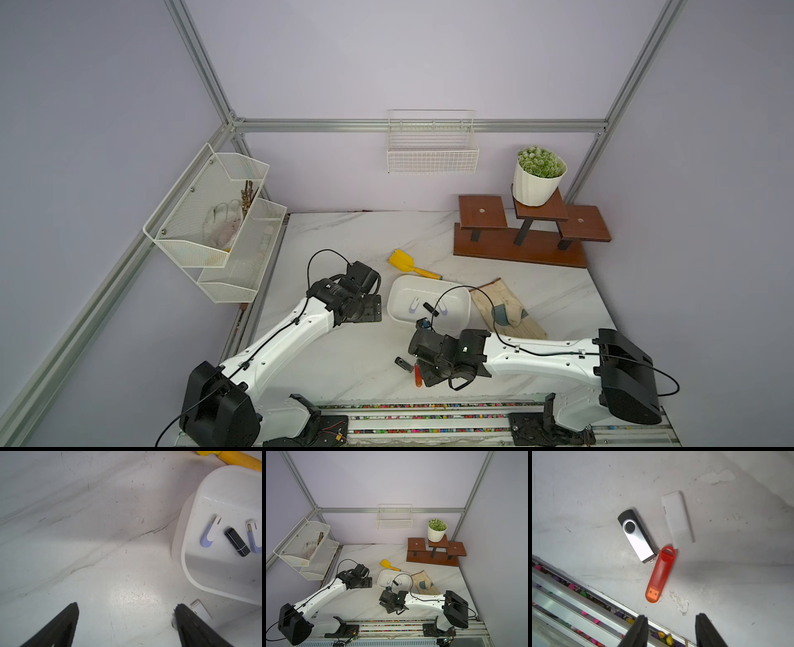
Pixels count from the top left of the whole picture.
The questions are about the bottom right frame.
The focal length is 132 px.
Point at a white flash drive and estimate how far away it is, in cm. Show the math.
Position in the image: (678, 518)
Edge pixels: (666, 522), (689, 517)
Size in pixels = √((689 − 666)² + (522 − 517)²) = 24 px
Actual size ≈ 2.3 cm
Depth = focal length × actual size ÷ size in pixels = 132 × 2.3 ÷ 24 = 12.6 cm
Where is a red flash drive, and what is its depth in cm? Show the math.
Position in the image: (660, 574)
Edge pixels: (649, 602), (671, 546)
Size in pixels = √((671 − 649)² + (602 − 546)²) = 60 px
Actual size ≈ 6.4 cm
Depth = focal length × actual size ÷ size in pixels = 132 × 6.4 ÷ 60 = 14.1 cm
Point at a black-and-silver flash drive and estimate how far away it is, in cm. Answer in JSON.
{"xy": [636, 535], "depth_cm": 13.8}
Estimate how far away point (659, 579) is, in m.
0.143
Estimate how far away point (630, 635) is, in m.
0.073
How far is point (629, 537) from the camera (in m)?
0.139
